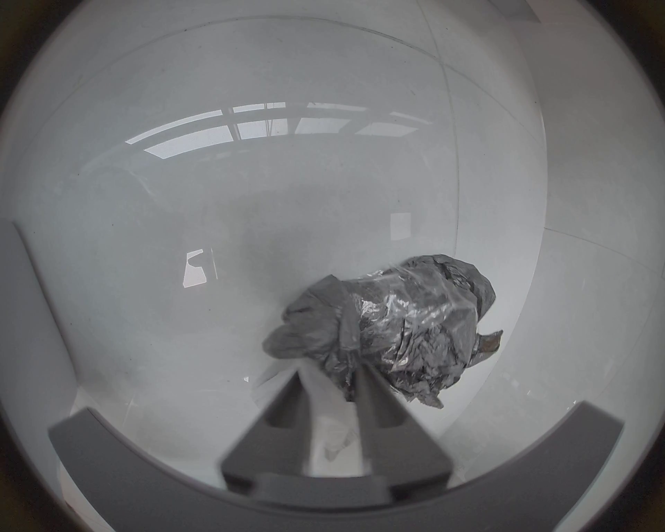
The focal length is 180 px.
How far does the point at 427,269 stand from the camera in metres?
0.109
